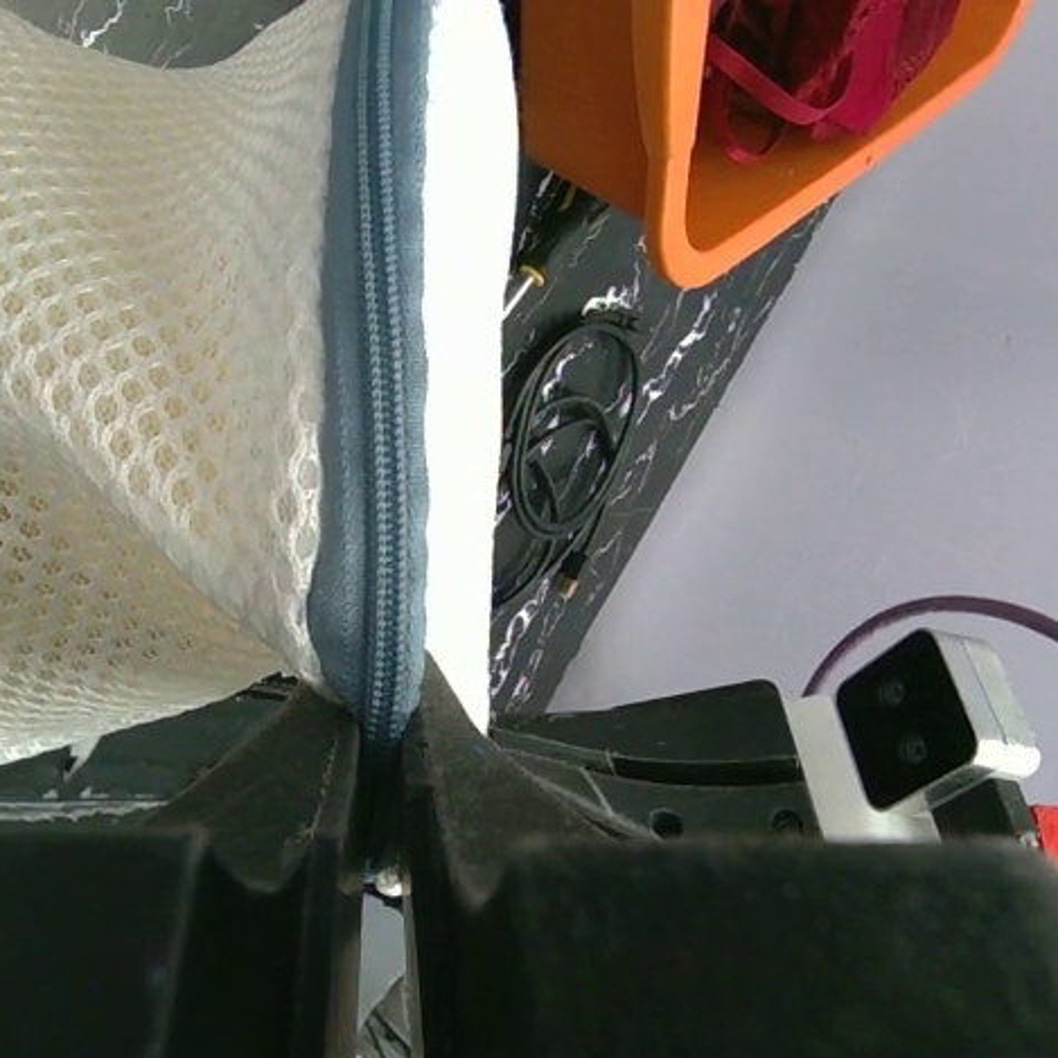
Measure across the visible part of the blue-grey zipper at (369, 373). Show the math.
Actual size ~ 1.1 cm
Opposite edges: (326, 372), (425, 375)
Apparent size = sqrt((425 - 326)**2 + (375 - 372)**2) = 99 px
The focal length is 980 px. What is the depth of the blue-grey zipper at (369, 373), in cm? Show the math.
Depth = focal length * actual size / apparent size = 980 * 1.1 / 99 = 10.9 cm
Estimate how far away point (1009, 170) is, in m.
0.74
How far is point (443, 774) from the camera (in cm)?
9.3
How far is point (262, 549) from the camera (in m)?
0.11
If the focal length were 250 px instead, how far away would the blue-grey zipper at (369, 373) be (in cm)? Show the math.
Depth = focal length * actual size / apparent size = 250 * 1.1 / 99 = 2.8 cm
